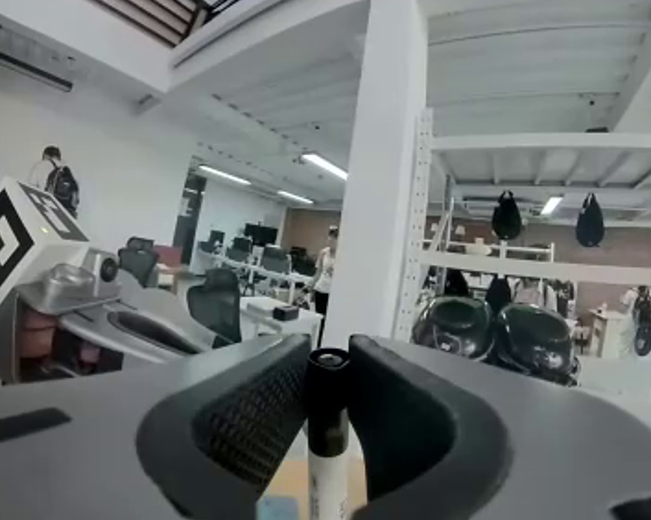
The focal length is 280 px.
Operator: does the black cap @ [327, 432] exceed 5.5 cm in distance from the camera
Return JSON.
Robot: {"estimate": true}
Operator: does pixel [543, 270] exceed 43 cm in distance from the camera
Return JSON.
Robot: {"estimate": true}
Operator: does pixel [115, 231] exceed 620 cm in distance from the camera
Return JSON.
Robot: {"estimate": false}
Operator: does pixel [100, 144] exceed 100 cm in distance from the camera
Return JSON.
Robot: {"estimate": true}
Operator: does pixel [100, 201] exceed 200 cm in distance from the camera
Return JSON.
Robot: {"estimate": true}
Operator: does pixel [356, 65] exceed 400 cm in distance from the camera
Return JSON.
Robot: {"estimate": false}
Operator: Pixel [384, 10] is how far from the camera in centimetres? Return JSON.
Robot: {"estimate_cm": 93}
